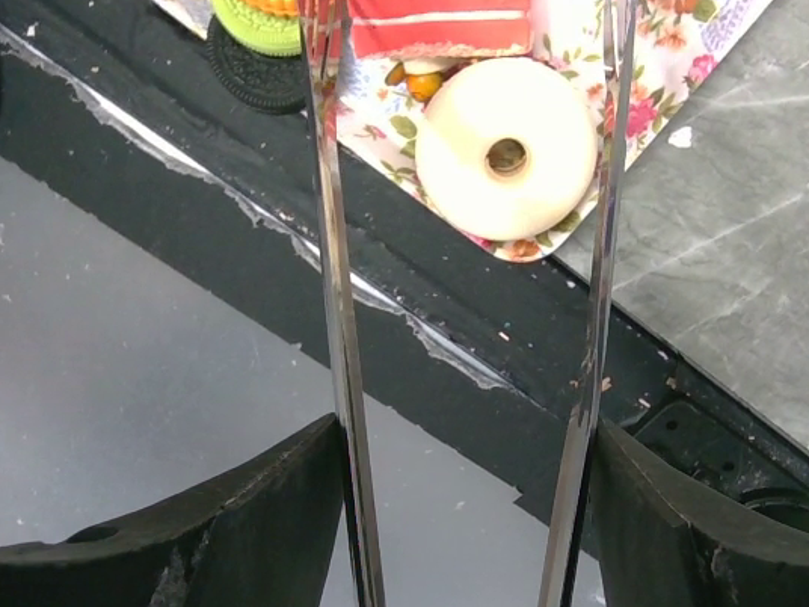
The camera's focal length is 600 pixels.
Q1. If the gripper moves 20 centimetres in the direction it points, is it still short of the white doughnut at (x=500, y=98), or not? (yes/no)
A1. No.

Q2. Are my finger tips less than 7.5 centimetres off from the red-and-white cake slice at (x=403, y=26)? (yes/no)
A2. No.

